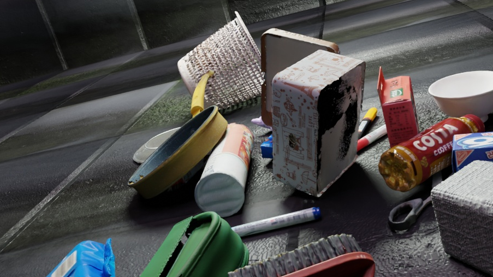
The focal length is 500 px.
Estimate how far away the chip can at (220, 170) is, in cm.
80.7
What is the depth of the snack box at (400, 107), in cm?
74.8
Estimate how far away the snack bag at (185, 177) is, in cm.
88.0
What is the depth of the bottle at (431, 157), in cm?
67.5
